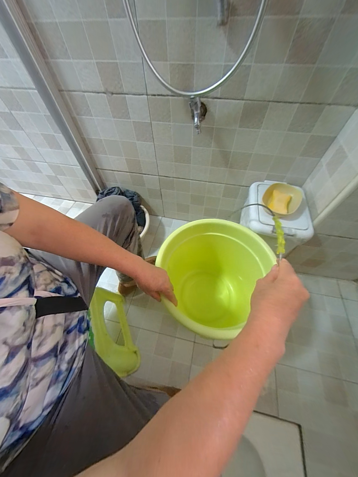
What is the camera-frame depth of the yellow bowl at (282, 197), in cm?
59.1
